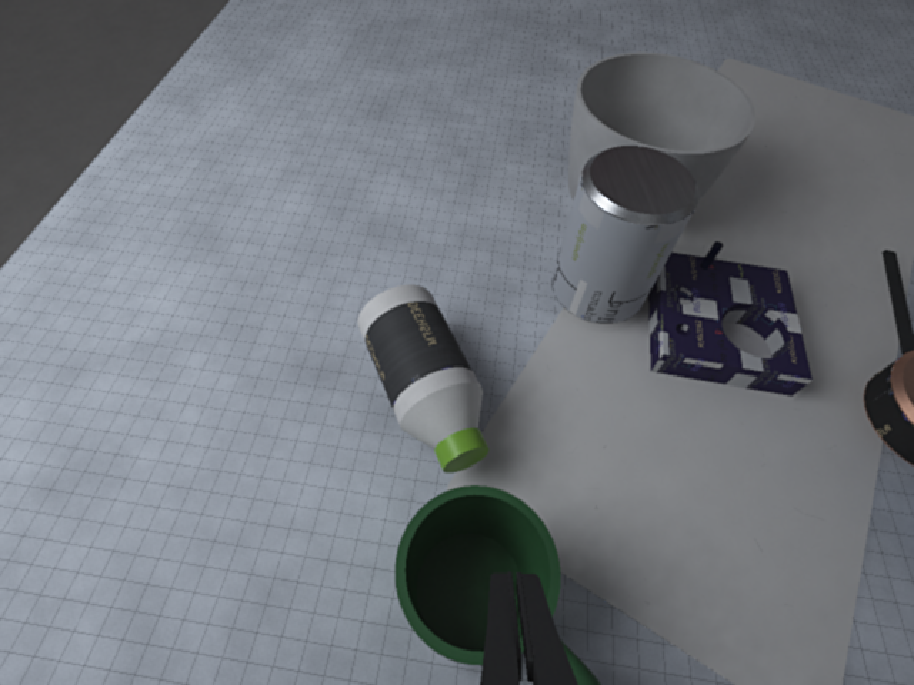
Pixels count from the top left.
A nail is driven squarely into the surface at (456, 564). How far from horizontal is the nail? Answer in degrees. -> 90
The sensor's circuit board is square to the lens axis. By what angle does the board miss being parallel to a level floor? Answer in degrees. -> 34
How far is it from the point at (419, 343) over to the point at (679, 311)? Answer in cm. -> 19.6
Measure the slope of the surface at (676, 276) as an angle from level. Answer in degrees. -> 0
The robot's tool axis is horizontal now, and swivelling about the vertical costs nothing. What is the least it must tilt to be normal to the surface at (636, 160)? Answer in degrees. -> 90
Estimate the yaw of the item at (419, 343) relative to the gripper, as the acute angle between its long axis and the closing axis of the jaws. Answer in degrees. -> 65
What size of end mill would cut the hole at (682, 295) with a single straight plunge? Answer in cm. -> 1.7
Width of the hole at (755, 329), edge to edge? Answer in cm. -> 4.8
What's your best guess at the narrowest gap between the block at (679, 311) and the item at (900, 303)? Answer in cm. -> 9.0
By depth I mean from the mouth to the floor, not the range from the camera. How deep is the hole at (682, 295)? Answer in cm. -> 0.4
